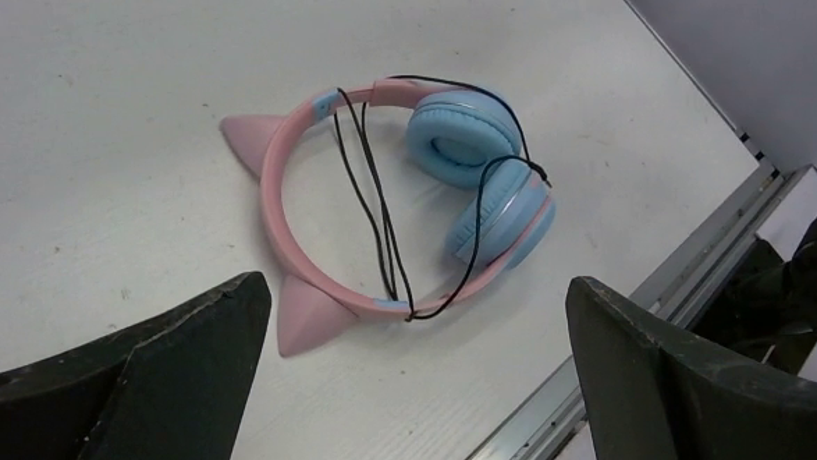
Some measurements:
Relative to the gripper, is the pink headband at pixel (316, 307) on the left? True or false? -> true
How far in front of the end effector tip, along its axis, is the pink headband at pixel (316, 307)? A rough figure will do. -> 0.09 meters
